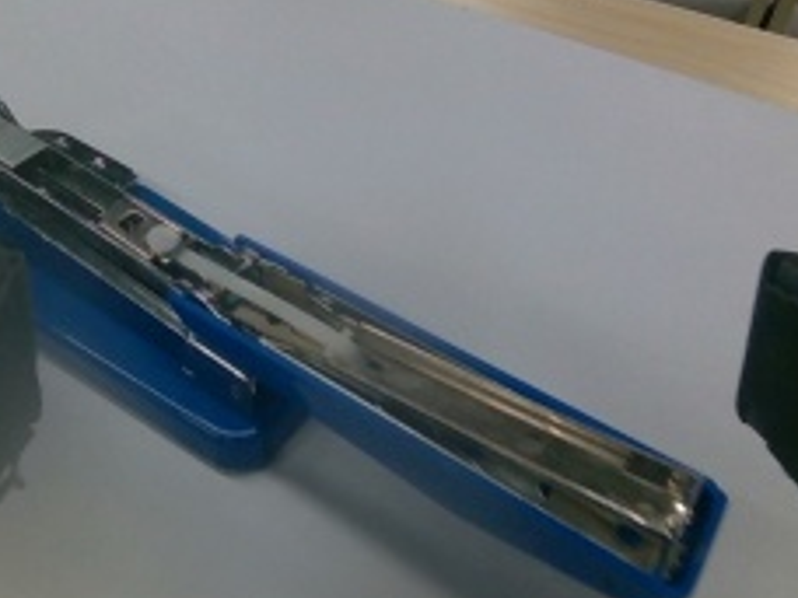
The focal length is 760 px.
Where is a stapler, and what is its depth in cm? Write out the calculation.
Pixel: (278, 351)
Edge pixels: (247, 470), (345, 288)
Apparent size = √((345 - 247)² + (470 - 288)²) = 207 px
Real size ≈ 4.6 cm
Depth = focal length · real size / apparent size = 760 · 4.6 / 207 = 16.9 cm
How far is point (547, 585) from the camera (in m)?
0.152
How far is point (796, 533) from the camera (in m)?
0.159
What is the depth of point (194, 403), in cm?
17.3
